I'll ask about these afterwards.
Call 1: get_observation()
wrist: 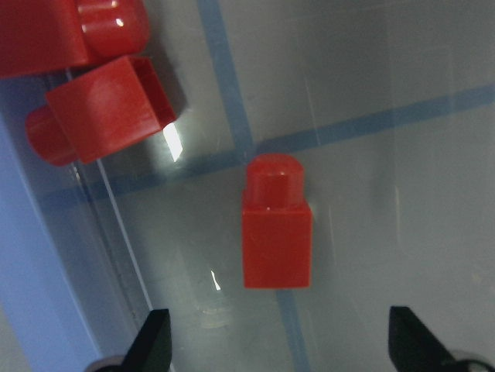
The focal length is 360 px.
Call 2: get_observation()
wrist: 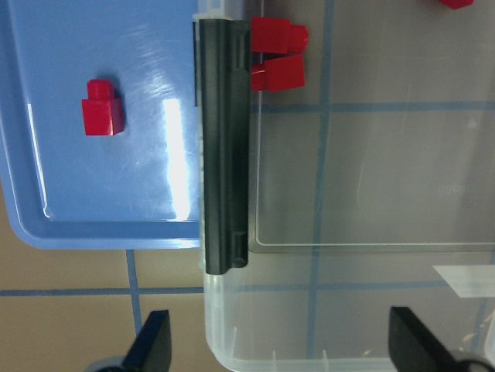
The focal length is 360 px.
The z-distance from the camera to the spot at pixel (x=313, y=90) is 40.4 centimeters.
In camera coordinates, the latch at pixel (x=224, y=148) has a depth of 24.5 centimeters.
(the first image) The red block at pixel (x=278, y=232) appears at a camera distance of 15.7 centimeters.
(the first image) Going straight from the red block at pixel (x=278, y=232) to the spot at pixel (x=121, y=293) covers 10.5 centimeters.
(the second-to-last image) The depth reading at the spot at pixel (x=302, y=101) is 17.8 centimeters.
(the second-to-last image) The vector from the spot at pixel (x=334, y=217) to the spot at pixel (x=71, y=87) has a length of 14.0 centimeters.
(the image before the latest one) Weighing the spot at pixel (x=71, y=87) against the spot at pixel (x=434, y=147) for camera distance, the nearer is the spot at pixel (x=71, y=87).
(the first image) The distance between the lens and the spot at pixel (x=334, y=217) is 19.7 centimeters.
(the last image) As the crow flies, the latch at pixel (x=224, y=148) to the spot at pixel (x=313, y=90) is 19.9 centimeters.
